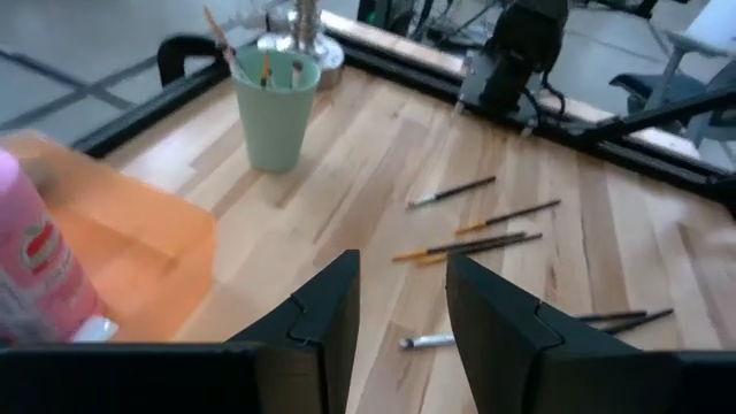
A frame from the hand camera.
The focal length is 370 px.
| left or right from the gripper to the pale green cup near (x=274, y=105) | Left. |
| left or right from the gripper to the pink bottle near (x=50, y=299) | Left. |
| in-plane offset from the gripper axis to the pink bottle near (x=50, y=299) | Left by 19.3 cm and down by 6.3 cm. |
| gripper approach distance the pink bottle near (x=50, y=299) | 8.3 cm. |
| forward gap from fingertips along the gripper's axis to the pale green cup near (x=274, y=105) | 25.4 cm. |
